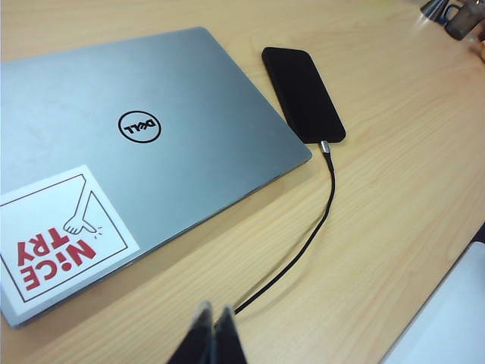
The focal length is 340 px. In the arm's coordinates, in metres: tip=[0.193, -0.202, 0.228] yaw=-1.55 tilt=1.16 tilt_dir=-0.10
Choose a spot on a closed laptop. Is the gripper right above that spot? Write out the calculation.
Closed laptop: pixel (137, 152)
Spot straight below the gripper: below the image
Offset right in the image ≈ -0.052 m
Offset up in the image ≈ 0.188 m
Image right, in the arm's axes = (cos(yaw), sin(yaw)) = (cos(-1.55), sin(-1.55)) = (0.021, -1.000)
Image up, in the arm's axes = (-sin(yaw), cos(yaw)) = (1.000, 0.021)
Move = offset right × image right + offset up × image up = -0.052 × (0.021, -1.000) + 0.188 × (1.000, 0.021) = (0.187, 0.056) m
Target = tip + move = (0.193, -0.202) + (0.187, 0.056) = (0.380, -0.146) m
Distance to move = √(0.187² + 0.056²) = 0.195 m
Lined up (within 0.02 m)? 0.195 ≥ 0.02, so no
